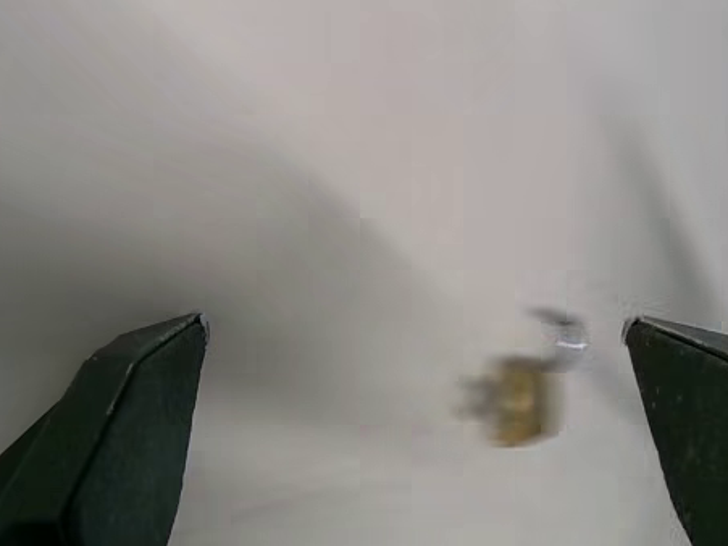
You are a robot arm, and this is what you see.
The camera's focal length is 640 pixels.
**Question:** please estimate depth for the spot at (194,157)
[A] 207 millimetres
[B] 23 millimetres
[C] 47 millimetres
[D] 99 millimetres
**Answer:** [D] 99 millimetres

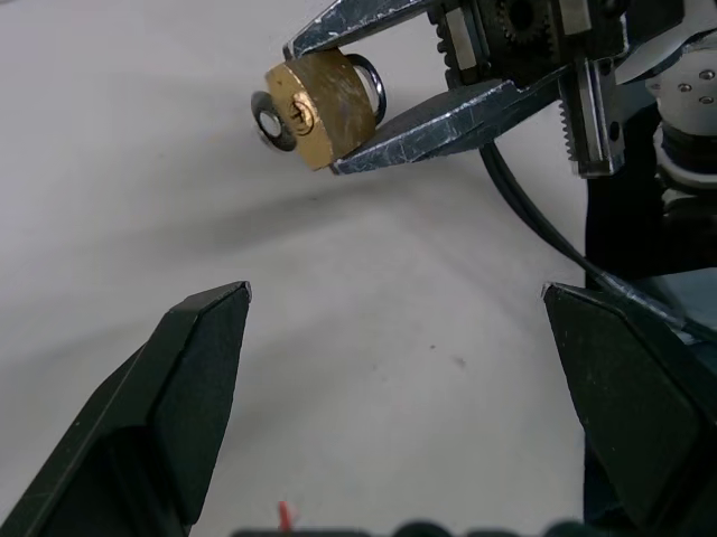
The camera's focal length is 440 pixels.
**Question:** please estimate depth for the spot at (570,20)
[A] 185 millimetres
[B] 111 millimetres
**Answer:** [B] 111 millimetres

